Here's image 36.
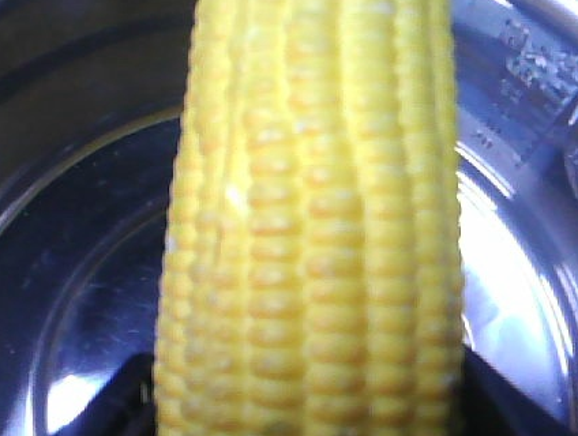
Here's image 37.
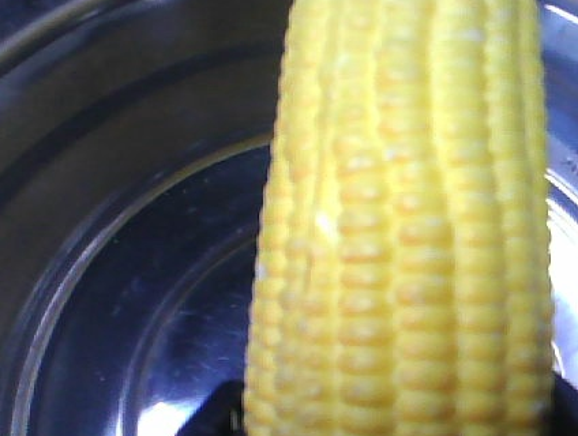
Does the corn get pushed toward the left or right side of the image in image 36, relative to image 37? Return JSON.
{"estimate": "left"}
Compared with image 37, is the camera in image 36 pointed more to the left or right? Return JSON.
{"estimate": "right"}
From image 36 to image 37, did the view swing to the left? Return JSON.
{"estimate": "yes"}
